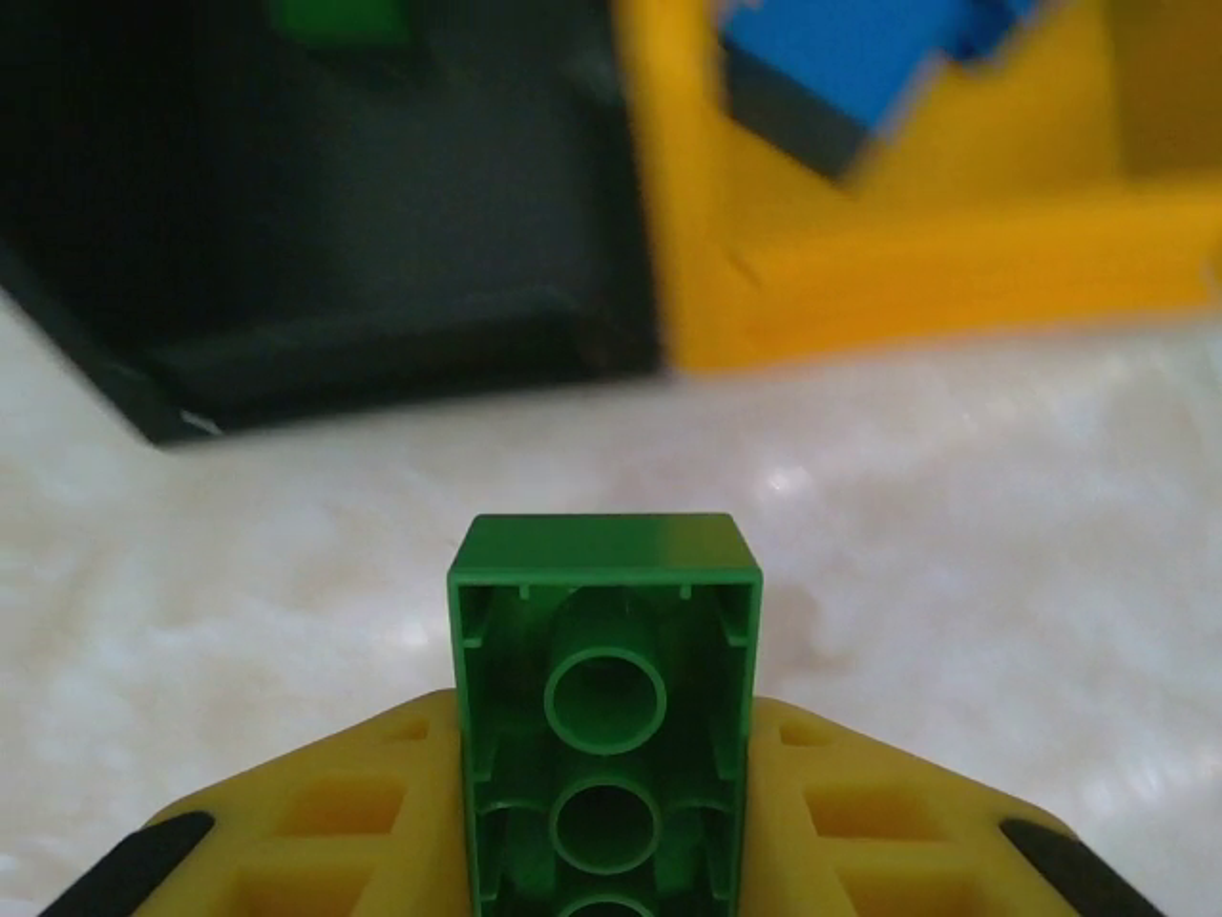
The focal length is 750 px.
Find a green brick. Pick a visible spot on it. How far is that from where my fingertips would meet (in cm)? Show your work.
Where the fingertips would meet: at (604, 739), depth: about 9.4 cm
Green brick: at (604, 629), depth: about 7.6 cm
Forward = object depth - fingertip depth = 7.6 - 9.4 = -1.8 cm
Right of the fingertips: about 0.0 cm
Down from the fingertips: about -1.8 cm
Total distance = sqrt(forward^2 + right^2 + down^2) = sqrt((-1.8)^2 + 0.0^2 + (-1.8)^2) = 2.5 cm
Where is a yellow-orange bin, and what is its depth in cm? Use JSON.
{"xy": [1075, 134], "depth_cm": 17.5}
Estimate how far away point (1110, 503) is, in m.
0.178
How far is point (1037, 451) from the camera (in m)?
0.180
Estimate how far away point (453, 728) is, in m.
0.080
